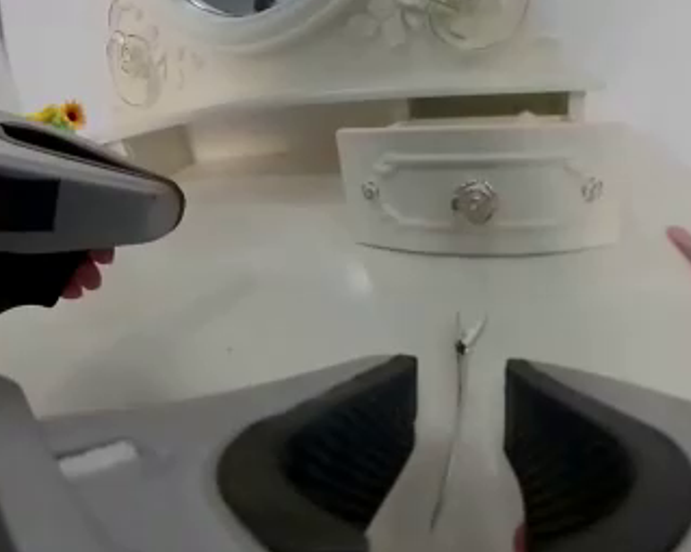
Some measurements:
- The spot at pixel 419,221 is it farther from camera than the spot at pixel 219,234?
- no
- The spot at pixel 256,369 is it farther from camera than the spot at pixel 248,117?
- no
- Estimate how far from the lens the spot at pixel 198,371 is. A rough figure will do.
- approx. 17 cm
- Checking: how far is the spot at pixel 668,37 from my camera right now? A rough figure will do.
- approx. 18 cm
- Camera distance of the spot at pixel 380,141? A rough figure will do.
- approx. 17 cm
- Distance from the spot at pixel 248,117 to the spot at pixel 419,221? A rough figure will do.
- approx. 37 cm
